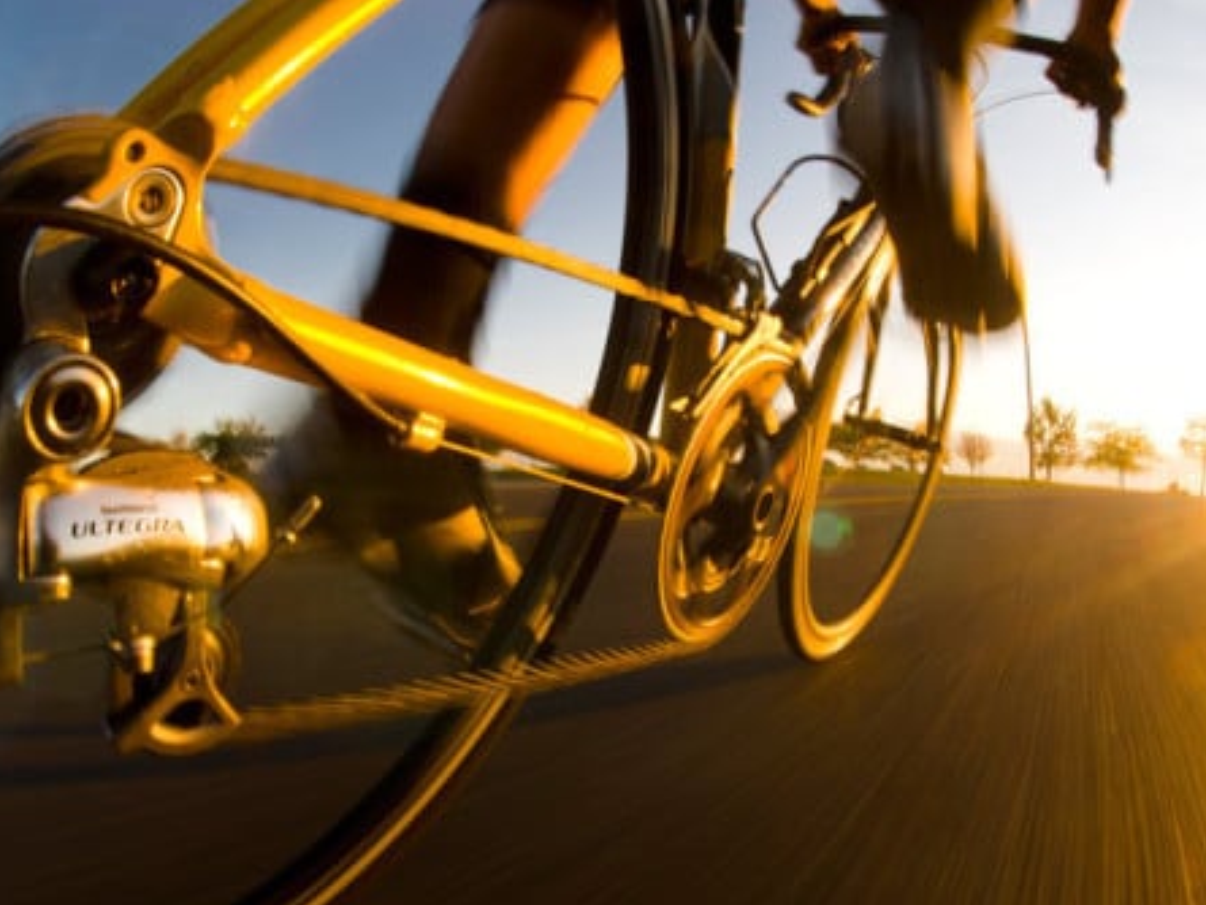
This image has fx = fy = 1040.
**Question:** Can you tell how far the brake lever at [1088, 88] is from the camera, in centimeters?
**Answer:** 101.6 cm

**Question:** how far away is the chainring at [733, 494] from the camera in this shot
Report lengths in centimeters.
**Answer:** 82.2 cm

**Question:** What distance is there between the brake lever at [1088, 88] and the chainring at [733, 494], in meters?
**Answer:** 0.587 m

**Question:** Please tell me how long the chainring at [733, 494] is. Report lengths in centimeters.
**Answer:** 24.3 cm

